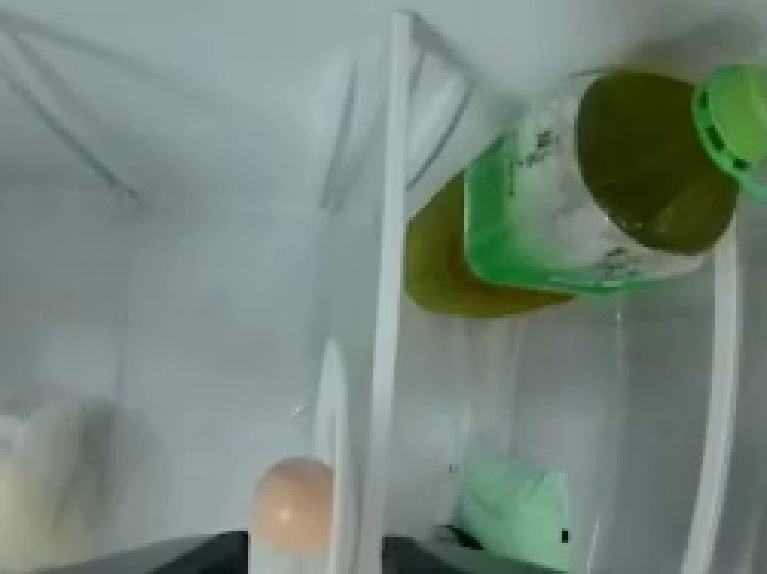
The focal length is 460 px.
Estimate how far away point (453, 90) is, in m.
0.22
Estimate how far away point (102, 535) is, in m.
0.40
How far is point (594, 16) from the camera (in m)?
0.15
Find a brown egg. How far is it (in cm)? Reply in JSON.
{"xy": [294, 505], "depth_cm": 18.7}
